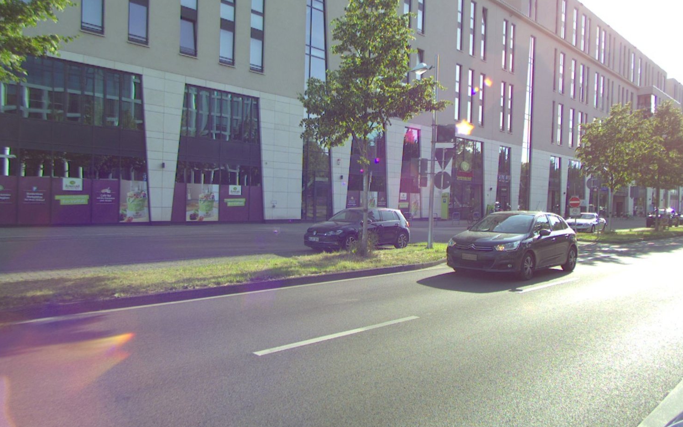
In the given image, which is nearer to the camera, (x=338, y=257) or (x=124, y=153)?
(x=338, y=257)

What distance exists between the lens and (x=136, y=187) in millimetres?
20825

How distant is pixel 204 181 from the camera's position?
76.6ft

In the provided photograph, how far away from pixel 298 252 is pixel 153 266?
4.77 metres

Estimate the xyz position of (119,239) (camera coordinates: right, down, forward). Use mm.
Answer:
(-7791, 897, 15659)

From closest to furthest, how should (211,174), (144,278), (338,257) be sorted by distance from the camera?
(144,278) → (338,257) → (211,174)

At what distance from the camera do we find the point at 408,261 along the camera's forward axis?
38.4ft

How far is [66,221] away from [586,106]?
197ft

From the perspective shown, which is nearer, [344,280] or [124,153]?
[344,280]

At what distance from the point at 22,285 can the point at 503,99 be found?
4448 cm

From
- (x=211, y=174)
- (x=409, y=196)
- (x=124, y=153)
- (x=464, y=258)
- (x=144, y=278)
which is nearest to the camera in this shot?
(x=144, y=278)

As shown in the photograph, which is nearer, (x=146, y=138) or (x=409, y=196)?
(x=146, y=138)

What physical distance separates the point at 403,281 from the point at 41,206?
16.2 metres

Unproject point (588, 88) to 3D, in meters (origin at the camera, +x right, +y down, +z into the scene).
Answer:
(30.49, -15.02, 59.68)

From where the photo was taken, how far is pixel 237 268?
9.39 m

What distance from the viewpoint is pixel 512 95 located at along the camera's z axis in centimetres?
4636

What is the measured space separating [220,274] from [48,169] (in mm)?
13899

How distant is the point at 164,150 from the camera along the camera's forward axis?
21.5m

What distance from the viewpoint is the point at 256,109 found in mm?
25328

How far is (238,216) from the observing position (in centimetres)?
2486

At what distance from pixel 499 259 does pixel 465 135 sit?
32029mm

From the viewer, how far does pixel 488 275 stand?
34.6ft

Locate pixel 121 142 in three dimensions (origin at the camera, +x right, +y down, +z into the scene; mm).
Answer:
(-10044, -3090, 20200)
